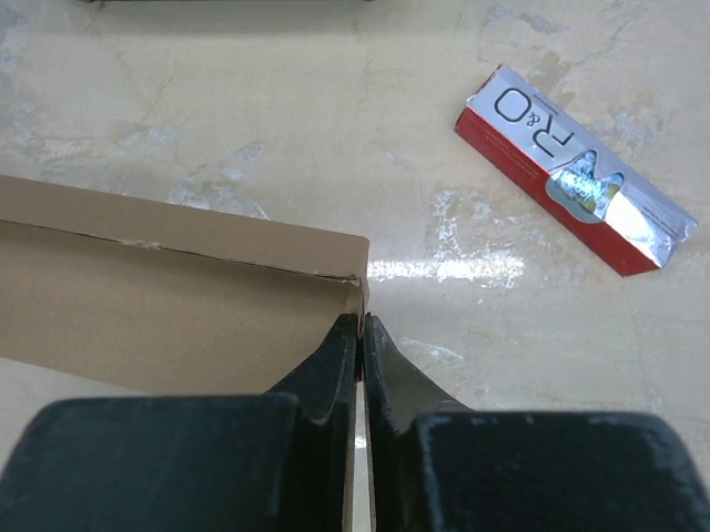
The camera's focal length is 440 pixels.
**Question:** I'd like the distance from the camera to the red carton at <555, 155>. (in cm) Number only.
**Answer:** 31.8

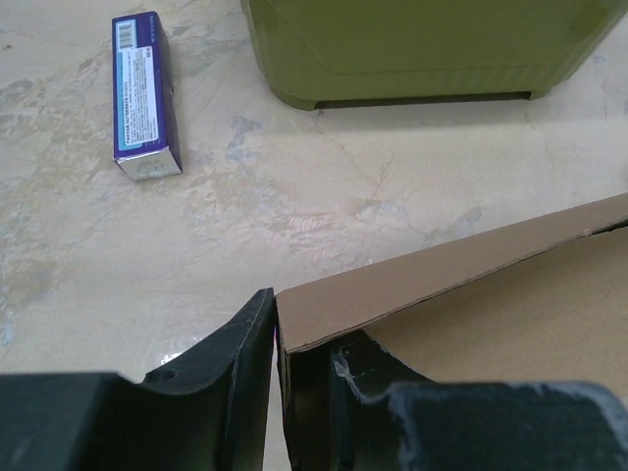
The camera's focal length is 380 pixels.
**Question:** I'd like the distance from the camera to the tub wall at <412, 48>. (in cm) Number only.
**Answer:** 32.5

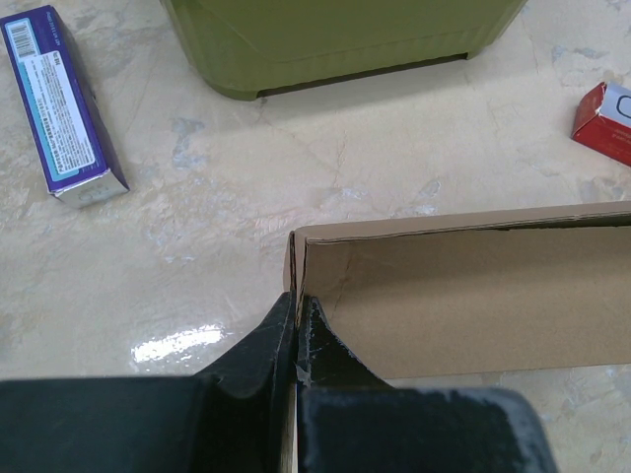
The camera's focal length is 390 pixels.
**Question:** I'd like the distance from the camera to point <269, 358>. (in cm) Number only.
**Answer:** 8.5

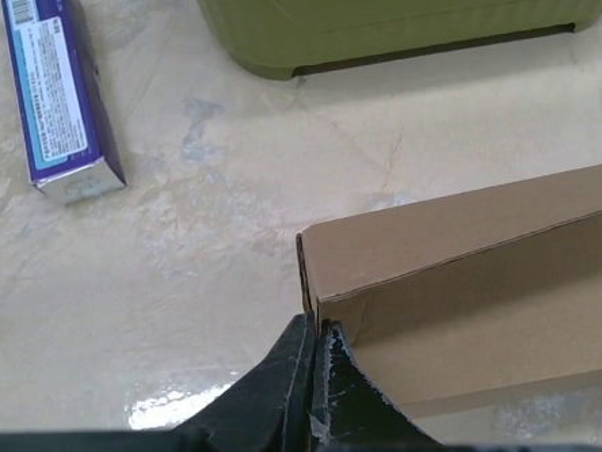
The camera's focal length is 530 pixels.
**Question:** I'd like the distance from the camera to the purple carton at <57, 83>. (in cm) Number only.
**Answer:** 38.9

